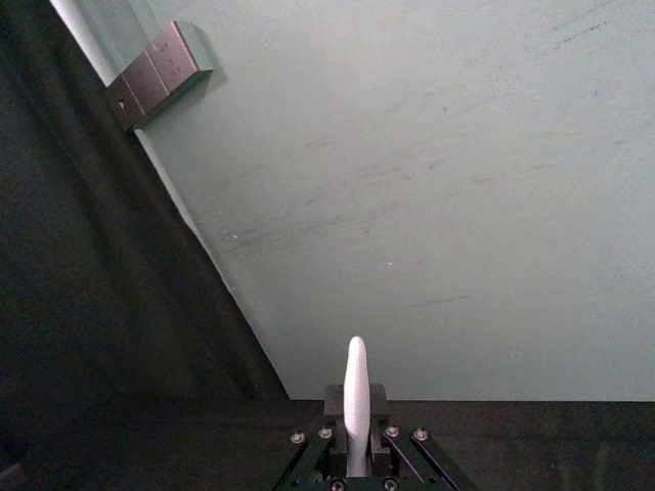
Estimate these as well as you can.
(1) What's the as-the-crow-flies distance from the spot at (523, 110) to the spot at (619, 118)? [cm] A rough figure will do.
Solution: 11 centimetres
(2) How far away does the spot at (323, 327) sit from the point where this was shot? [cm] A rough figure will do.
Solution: 86 centimetres
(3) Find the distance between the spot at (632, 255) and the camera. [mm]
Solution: 538 millimetres
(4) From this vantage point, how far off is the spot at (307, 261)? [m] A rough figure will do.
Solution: 0.81 metres
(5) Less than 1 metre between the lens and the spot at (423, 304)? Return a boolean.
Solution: true
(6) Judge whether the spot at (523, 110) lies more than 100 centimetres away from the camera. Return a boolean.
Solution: false
